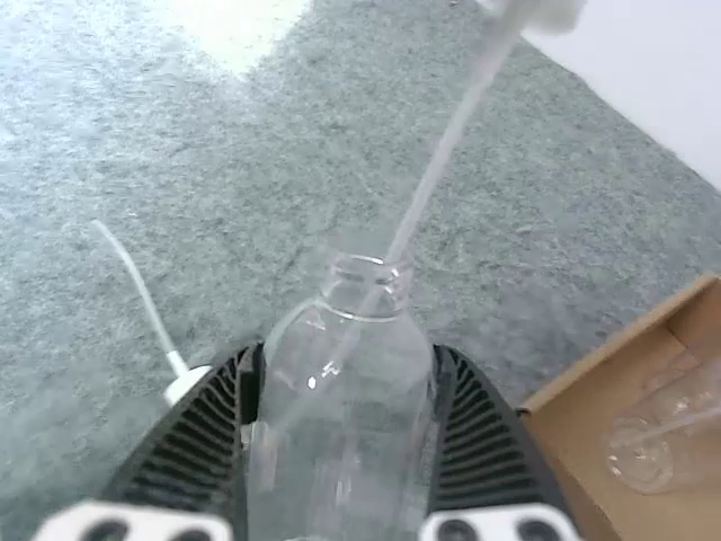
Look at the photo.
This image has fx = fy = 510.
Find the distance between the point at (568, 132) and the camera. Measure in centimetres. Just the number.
40.7
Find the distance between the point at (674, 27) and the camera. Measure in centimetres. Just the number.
38.0
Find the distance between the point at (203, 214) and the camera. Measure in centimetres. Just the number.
30.7
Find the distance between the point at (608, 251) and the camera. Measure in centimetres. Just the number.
34.0
